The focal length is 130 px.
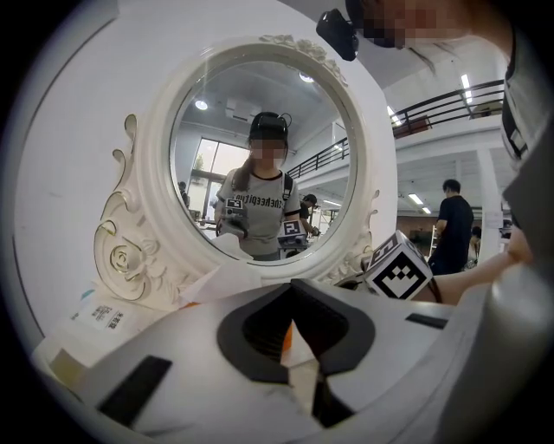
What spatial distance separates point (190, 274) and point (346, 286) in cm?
26.7

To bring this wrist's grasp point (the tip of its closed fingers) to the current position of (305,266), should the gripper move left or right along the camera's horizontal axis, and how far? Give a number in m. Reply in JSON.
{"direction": "right", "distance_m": 0.039}

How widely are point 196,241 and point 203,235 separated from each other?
0.090ft

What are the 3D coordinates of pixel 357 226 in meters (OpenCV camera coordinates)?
(0.186, 0.018, 0.302)

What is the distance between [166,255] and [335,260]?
0.32 m

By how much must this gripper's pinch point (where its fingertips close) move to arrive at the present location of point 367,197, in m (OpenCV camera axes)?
(0.217, -0.113, 0.201)

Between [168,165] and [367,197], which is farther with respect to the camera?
[367,197]

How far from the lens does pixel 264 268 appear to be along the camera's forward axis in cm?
23.2

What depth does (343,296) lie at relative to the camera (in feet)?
0.24

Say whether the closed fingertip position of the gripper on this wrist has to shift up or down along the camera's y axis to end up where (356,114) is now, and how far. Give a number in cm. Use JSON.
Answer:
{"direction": "up", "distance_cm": 36.8}

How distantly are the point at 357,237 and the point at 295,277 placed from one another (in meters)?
0.19

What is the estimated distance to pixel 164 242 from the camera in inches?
5.71

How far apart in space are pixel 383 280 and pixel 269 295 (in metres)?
0.15

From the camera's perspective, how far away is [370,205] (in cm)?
32.2

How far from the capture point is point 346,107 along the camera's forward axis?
30.5 centimetres

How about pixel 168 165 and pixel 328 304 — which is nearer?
pixel 328 304

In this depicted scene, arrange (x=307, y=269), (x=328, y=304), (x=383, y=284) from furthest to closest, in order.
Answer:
(x=307, y=269) → (x=383, y=284) → (x=328, y=304)

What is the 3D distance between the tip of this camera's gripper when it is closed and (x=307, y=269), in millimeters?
155

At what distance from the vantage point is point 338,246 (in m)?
0.29

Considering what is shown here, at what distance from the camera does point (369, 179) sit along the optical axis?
311mm

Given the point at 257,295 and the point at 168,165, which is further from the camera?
the point at 168,165

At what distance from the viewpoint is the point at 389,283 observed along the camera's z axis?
13.1cm

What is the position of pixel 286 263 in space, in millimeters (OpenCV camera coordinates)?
(8, 90, 260)

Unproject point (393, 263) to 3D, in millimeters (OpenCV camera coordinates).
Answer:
(140, 56, 132)

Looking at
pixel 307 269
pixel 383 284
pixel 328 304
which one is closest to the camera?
pixel 328 304

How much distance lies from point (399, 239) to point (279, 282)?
0.20 metres

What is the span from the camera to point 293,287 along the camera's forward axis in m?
0.10
